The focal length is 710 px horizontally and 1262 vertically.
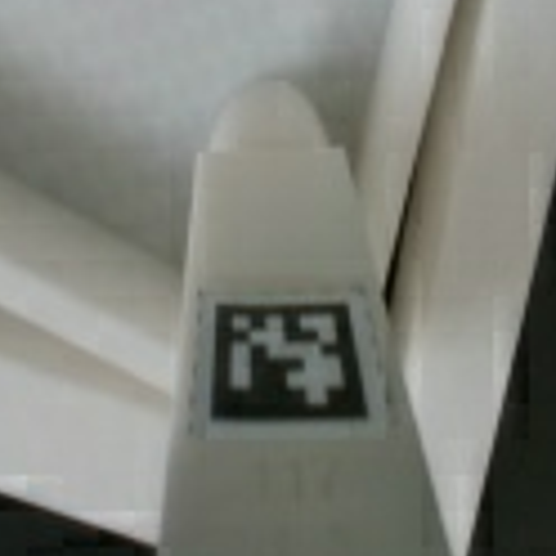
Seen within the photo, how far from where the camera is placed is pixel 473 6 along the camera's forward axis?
0.15 m

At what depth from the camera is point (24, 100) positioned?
177 mm

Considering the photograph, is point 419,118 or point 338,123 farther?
point 338,123

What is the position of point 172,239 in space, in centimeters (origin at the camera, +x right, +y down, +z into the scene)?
(-2.8, -0.6, 18.5)

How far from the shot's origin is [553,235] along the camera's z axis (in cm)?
18.9

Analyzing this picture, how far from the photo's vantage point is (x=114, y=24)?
173 millimetres

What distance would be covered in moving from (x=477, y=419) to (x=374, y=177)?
0.130 feet

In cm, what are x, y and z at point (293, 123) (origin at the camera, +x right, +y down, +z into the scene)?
(0.3, -1.9, 15.0)

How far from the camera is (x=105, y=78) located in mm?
176

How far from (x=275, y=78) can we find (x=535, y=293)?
3.03 inches

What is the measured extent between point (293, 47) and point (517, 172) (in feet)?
0.18

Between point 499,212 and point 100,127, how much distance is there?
0.319 ft

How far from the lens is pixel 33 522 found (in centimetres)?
20.5

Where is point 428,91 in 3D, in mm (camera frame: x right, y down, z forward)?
(32, -23, 153)

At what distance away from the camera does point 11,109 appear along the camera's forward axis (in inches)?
6.98

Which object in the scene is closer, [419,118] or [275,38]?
[419,118]

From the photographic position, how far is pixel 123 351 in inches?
6.45

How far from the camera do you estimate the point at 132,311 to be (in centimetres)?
16.8

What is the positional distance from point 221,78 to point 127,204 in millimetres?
31

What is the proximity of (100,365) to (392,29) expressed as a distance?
83 mm
